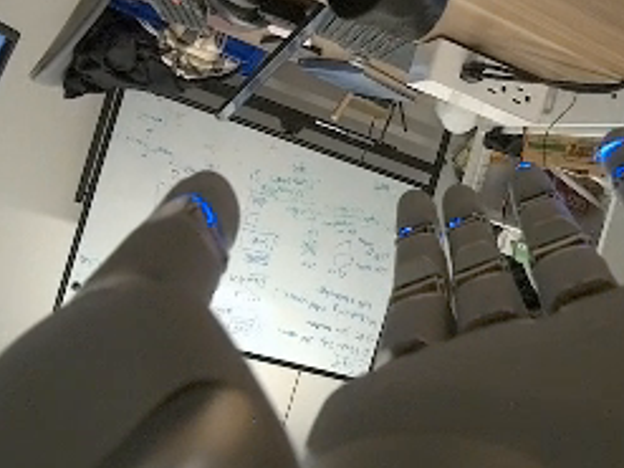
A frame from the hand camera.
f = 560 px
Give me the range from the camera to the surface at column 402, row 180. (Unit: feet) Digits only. 7.1
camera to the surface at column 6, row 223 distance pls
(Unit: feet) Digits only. 7.3
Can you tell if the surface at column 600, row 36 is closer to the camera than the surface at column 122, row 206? yes
